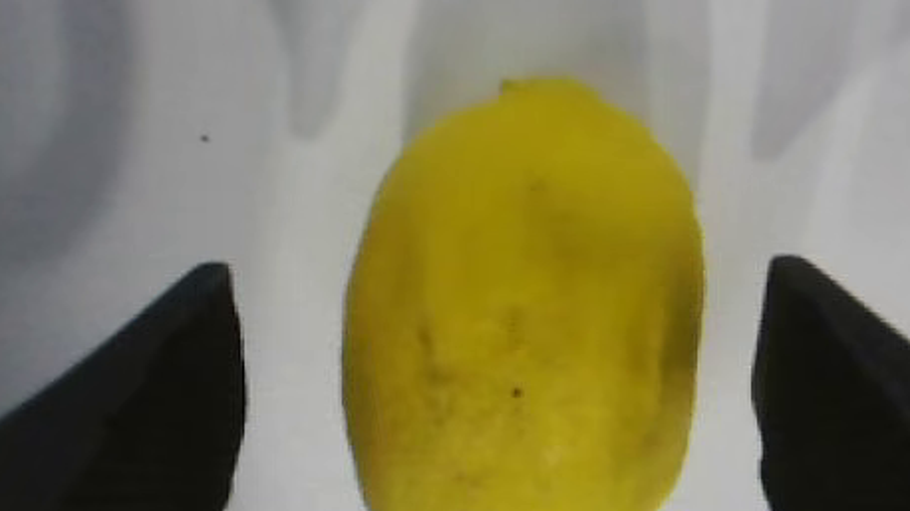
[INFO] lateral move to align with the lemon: Right: 0.3 cm.
